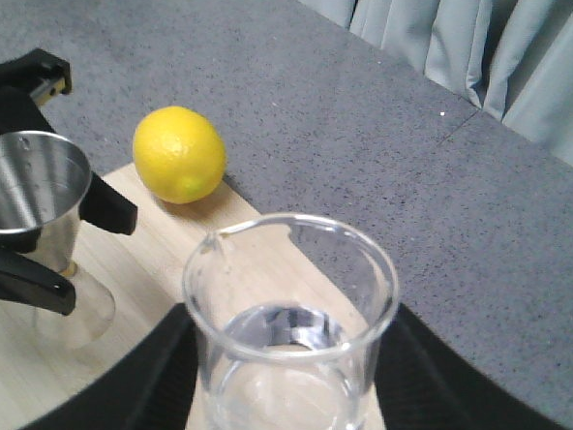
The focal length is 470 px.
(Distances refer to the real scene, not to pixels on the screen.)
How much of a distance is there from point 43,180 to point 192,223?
185mm

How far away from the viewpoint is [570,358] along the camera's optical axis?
361 millimetres

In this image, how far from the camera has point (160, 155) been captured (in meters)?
0.323

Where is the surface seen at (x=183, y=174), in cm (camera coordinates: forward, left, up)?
(32.1, 7.0, 2.7)

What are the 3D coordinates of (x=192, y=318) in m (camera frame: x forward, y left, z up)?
(0.106, 0.021, -0.023)

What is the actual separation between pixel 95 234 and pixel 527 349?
1.077ft

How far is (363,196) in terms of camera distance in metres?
0.433

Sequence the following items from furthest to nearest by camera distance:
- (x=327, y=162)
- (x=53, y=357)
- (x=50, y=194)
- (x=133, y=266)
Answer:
(x=327, y=162), (x=133, y=266), (x=53, y=357), (x=50, y=194)

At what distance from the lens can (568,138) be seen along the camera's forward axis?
1.701 feet

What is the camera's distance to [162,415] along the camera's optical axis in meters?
0.086

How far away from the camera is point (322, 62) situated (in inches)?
22.10

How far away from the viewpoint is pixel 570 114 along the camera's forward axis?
0.501 m

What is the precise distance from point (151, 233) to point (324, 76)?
0.300 m

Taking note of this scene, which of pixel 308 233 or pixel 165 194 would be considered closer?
pixel 308 233

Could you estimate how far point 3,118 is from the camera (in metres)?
0.187

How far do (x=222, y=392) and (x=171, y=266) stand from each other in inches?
8.35

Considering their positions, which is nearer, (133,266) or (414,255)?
(133,266)

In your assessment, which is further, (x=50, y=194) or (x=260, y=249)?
(x=50, y=194)

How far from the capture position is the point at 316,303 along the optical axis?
5.44 inches

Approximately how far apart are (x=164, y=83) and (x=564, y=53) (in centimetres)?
39.6

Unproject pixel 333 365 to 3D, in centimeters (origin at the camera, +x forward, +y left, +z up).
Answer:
(13.7, -1.4, -4.3)

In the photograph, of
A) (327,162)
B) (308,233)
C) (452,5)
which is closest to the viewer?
(308,233)

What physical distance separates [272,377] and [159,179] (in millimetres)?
225
